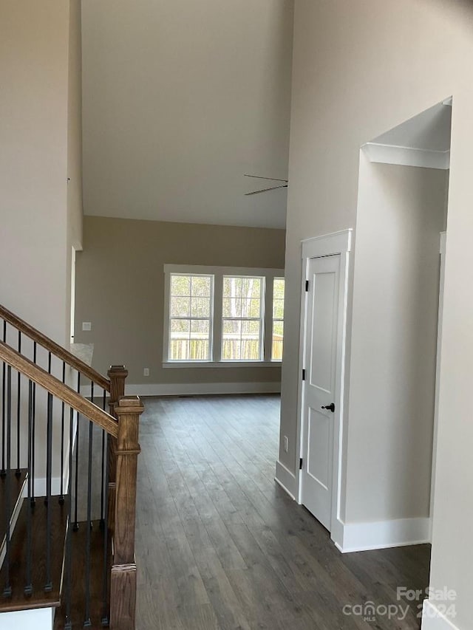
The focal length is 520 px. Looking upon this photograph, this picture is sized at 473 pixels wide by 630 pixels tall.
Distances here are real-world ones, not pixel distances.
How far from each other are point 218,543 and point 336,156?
277 centimetres

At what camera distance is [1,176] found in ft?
12.5

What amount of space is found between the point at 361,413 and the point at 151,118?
14.9ft

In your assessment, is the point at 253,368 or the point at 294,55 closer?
the point at 294,55

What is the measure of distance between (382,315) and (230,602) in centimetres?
192

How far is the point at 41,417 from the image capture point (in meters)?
3.94

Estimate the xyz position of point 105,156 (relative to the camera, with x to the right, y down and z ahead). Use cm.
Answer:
(-171, -207, 671)

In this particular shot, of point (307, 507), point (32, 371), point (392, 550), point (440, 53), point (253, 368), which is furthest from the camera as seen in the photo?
point (253, 368)

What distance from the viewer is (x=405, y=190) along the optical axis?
3.36m

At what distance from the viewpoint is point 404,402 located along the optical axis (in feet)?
11.3

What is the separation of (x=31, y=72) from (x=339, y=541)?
3991mm

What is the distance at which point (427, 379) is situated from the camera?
3.48 meters

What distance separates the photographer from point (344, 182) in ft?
11.4

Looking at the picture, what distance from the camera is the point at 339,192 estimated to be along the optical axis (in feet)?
11.7

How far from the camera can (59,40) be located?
388cm

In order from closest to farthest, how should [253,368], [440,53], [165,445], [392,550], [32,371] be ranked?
[32,371] < [440,53] < [392,550] < [165,445] < [253,368]

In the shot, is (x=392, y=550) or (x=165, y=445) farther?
(x=165, y=445)

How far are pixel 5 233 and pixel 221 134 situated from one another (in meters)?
3.48

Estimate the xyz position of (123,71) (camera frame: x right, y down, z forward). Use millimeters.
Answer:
(-1235, -2655, 5609)

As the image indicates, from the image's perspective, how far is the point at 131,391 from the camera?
8375 millimetres

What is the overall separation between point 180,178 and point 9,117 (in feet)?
11.8

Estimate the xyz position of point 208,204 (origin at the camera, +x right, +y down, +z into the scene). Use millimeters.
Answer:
(-428, -1700, 7957)
